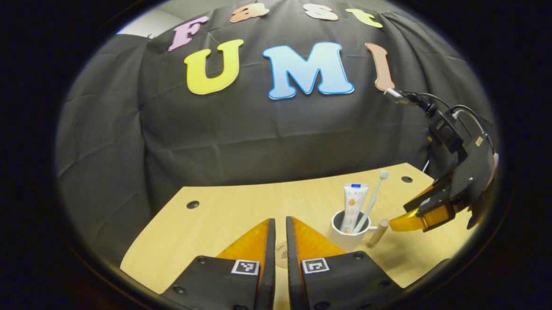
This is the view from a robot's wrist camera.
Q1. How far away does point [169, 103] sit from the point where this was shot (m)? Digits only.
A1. 0.588

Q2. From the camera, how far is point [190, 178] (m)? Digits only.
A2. 0.721

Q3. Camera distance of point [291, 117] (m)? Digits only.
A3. 0.632

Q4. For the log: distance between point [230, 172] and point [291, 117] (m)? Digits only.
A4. 0.424

